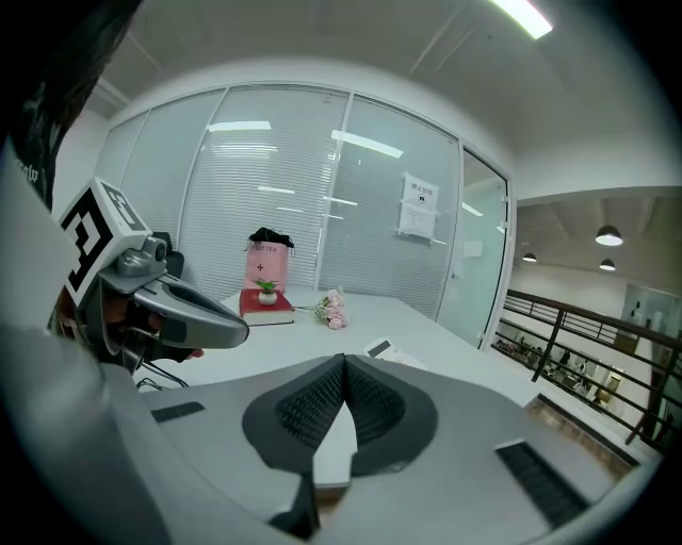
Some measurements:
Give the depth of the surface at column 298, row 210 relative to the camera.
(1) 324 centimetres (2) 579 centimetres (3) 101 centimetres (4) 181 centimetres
3
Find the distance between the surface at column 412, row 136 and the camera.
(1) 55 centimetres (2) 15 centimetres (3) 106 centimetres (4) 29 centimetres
3
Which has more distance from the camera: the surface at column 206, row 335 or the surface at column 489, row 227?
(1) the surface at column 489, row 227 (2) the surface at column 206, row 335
1
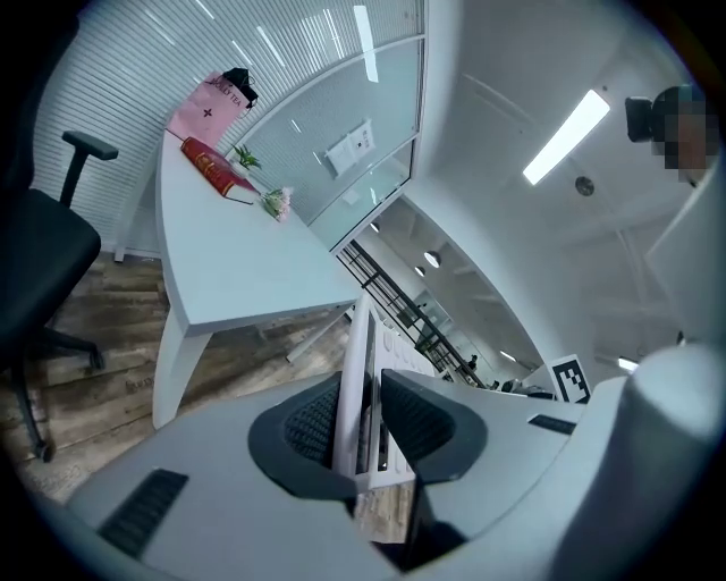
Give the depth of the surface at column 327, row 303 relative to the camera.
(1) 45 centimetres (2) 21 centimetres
1
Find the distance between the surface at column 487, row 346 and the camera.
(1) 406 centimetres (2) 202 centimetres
1
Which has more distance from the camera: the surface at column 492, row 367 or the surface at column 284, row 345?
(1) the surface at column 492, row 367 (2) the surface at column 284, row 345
1
